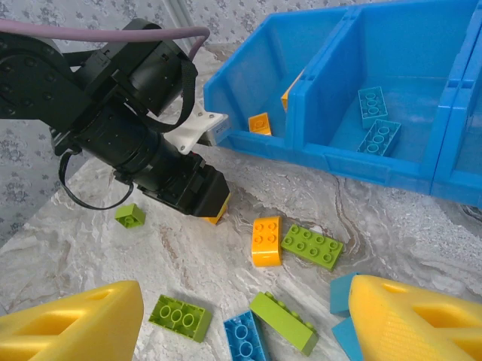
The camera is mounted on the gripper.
### Which side of the image would the loose legos move toward on its way to the small green cube near (129, 216), the left or the right?
A. right
B. left
B

### The small green cube near (129, 216) doesn't move. Which way, right or left, does the containers near (376, 170) need to travel in the image to reach it?
A. left
B. right
A

### With respect to the loose legos, does the containers near (376, 170) appear down or up in the frame?
A. down
B. up
B

